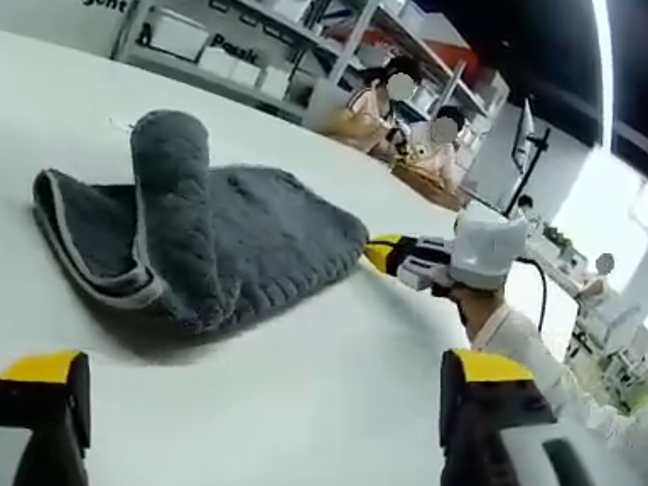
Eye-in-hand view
> Range to the spot at pixel (243, 351)? Reply in plain English.
In this image, the depth of the spot at pixel (243, 351) is roughly 226 mm.
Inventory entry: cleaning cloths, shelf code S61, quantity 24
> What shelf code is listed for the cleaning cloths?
The shelf code is S61.
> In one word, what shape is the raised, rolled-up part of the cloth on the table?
Cylindrical
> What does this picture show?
A dark grey fluffy towel lies partly rolled on a white table while a person holds a yellow-tipped gripper at its edge, with other people and shelves in the background.
> what depth is the spot at pixel (313, 280) at
Reply in plain English.
The image puts the spot at pixel (313, 280) at a depth of 314 mm.
